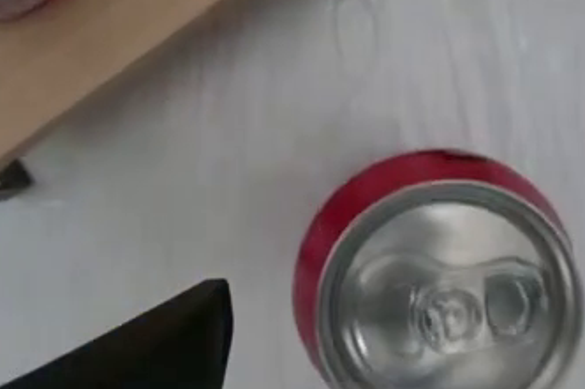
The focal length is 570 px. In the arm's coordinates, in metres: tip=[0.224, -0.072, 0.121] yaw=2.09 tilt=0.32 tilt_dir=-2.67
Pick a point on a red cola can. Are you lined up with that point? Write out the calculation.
Red cola can: pixel (439, 298)
Spot straight below the gripper: (425, 313)
Offset right in the image ≈ 0.003 m
Offset up in the image ≈ 0.003 m
Image right, in the arm's axes = (cos(yaw), sin(yaw)) = (cos(2.09), sin(2.09)) = (-0.496, 0.868)
Image up, in the arm's axes = (-sin(yaw), cos(yaw)) = (-0.868, -0.496)
Move = offset right · image right + offset up · image up = 0.003 · (-0.496, 0.868) + 0.003 · (-0.868, -0.496) = (-0.004, 0.001) m
Target = tip + move = (0.224, -0.072) + (-0.004, 0.001) = (0.220, -0.071) m
Distance to move = √((-0.004)² + 0.001²) = 0.004 m
Lined up (within 0.02 m)? 0.004 < 0.02, so yes
